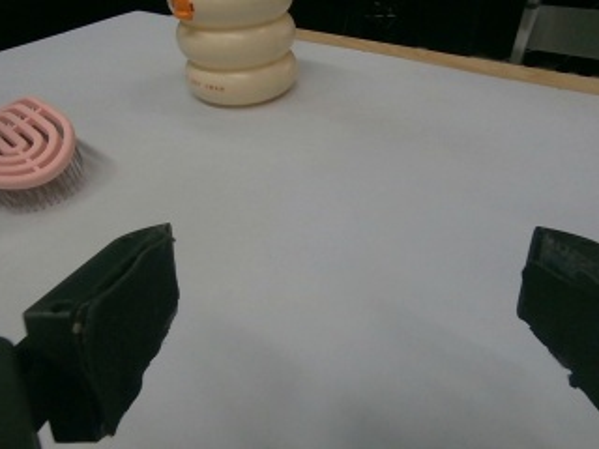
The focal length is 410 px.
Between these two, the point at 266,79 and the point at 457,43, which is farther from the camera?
the point at 457,43

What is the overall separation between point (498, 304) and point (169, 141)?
25.5cm

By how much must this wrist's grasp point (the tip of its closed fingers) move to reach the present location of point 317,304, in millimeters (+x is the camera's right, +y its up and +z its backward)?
(-2, -31, -81)

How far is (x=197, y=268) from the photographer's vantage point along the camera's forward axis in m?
0.214

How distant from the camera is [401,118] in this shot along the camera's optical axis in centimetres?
32.6

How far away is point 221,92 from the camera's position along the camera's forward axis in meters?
0.340

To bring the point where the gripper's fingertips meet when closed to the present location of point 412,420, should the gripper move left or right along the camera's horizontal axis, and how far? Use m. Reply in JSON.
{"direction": "right", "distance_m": 0.032}

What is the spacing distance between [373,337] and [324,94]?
9.98 inches

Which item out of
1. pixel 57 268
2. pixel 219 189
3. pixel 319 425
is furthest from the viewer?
pixel 219 189

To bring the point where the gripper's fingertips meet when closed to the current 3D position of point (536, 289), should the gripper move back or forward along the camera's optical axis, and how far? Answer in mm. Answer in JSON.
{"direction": "back", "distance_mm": 30}

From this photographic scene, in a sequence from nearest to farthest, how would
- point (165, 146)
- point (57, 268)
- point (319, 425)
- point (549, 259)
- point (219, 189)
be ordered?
point (549, 259), point (319, 425), point (57, 268), point (219, 189), point (165, 146)

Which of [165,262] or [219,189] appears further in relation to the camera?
[219,189]

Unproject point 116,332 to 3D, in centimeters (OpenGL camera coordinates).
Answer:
(-3.0, -1.8, -6.8)

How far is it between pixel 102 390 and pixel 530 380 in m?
0.159

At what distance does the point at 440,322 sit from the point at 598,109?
0.266m

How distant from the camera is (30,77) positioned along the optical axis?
43.7 cm

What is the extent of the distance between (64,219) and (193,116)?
0.467 feet

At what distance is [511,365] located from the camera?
0.164m

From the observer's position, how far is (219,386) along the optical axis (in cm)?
16.5

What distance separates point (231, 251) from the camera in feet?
0.730

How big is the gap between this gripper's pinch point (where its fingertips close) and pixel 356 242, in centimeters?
11.3

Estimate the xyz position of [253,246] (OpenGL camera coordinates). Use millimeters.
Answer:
(-25, -12, -225)

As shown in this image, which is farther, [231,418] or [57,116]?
[57,116]

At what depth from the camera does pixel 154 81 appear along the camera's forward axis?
1.351ft

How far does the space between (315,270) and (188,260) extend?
6.8 cm

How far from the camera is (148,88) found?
1.309ft

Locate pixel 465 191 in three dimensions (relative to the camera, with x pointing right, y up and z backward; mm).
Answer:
(103, 20, -251)
